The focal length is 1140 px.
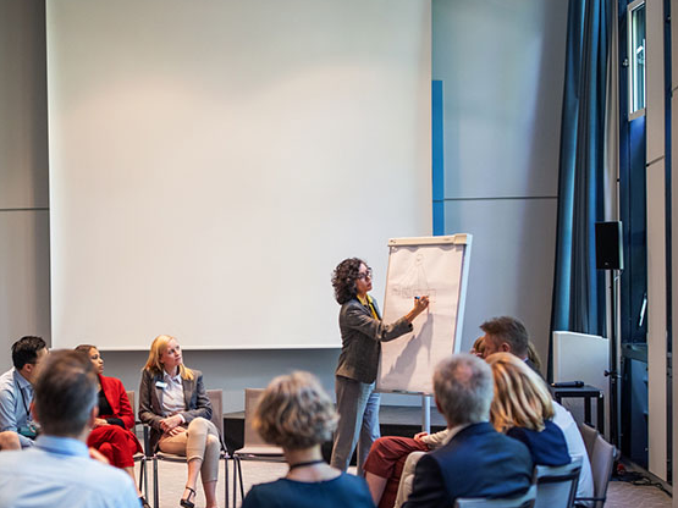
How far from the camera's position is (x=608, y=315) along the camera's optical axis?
9.46m

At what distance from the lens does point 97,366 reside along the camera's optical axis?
19.5ft

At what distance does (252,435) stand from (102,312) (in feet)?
11.6

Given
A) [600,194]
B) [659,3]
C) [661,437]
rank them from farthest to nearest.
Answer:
[600,194], [661,437], [659,3]

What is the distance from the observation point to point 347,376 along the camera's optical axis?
287 inches

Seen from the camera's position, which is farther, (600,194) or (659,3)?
(600,194)

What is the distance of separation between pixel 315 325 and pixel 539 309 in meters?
2.19

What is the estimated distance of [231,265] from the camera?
10.4m

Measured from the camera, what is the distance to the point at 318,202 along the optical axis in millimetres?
10462

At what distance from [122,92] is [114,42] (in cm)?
47

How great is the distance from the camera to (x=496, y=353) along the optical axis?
489cm

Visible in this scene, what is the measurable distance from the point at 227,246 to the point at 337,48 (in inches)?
80.6

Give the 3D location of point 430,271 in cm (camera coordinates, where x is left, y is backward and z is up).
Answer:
(-62, -796, -13)

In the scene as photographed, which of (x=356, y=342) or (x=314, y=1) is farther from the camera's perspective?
(x=314, y=1)

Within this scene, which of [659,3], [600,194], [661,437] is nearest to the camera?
[659,3]

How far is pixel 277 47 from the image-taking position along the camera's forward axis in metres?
10.5

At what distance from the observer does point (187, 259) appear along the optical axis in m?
10.4

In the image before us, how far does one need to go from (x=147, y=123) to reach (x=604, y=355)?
179 inches

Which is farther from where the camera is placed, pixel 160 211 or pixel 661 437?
pixel 160 211

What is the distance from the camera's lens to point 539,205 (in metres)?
11.0

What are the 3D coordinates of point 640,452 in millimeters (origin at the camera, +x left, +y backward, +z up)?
(-2319, -8972, -1542)

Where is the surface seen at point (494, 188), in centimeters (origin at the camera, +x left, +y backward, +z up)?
(-145, -1102, 61)

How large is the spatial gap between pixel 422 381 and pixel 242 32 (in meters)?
4.41
